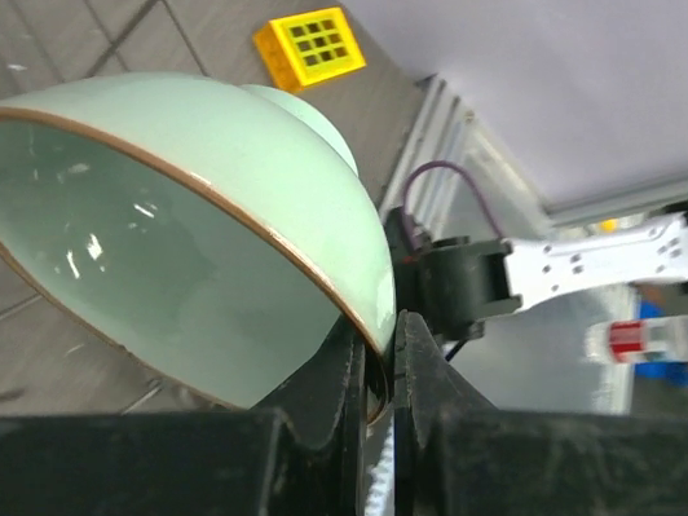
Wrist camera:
Of point <677, 123> and point <92, 173>, which one is farther from the camera?
A. point <677, 123>
B. point <92, 173>
A

camera to point <239, 432> distance pls
A. 0.034 meters
B. 0.004 meters
C. 0.008 meters
D. 0.017 meters
A

Could you check if point <51, 51> is closer to the camera than 0.98 meters?
A. No
B. Yes
B

What's the extra depth of point <547, 162> beyond point <239, 135>?
A. 0.648 meters
B. 0.387 meters
A

Depth reading at point <5, 486>?
A. 0.032 meters
B. 0.127 meters
C. 0.064 meters
D. 0.016 meters
A

